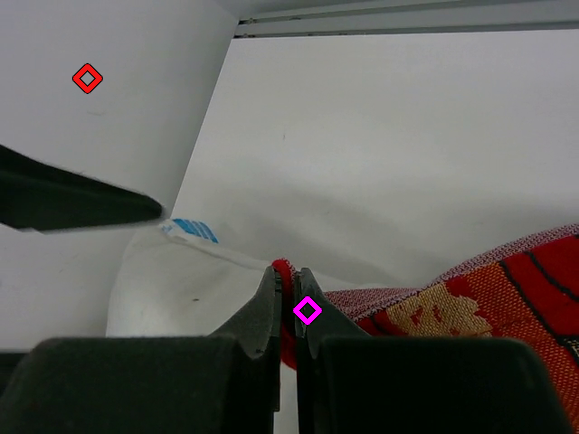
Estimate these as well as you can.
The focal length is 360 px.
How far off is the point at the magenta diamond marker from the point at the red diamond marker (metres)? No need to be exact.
0.69 meters.
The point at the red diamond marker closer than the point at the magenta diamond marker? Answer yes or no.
No.
